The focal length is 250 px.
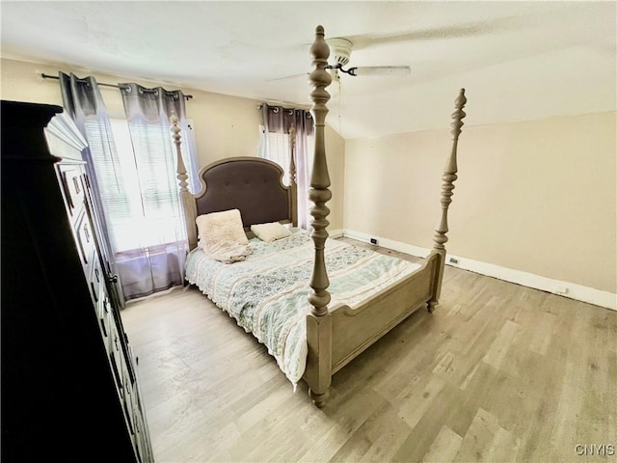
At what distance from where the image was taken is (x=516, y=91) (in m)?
2.48

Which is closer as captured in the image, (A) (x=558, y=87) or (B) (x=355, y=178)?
(A) (x=558, y=87)

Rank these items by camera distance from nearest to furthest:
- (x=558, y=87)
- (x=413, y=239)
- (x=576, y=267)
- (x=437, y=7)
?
(x=437, y=7) → (x=558, y=87) → (x=576, y=267) → (x=413, y=239)

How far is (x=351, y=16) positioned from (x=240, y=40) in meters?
0.78

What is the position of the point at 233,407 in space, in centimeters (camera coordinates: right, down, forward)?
(-48, 112, 160)

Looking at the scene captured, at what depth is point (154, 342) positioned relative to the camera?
217 centimetres

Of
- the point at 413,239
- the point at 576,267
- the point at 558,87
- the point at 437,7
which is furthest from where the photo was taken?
the point at 413,239

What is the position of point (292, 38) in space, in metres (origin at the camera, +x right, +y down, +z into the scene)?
(-0.11, -1.32, 1.71)

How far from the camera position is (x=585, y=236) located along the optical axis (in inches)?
104

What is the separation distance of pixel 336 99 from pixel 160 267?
10.3 feet

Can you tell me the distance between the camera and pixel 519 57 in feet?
6.61

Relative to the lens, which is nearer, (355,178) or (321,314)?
(321,314)

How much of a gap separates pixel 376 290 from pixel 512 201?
7.68 ft

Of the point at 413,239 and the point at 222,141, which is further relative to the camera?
the point at 413,239

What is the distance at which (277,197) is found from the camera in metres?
3.62

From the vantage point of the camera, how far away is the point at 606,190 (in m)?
2.48

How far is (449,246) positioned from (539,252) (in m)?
0.97

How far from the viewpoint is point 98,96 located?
7.50 ft

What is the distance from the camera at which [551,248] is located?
2.86 metres

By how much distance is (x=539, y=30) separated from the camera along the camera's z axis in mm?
1597

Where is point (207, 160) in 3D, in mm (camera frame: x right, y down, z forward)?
(-1270, -893, 3160)

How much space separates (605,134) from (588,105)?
331 millimetres

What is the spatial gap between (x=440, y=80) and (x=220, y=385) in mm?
3400
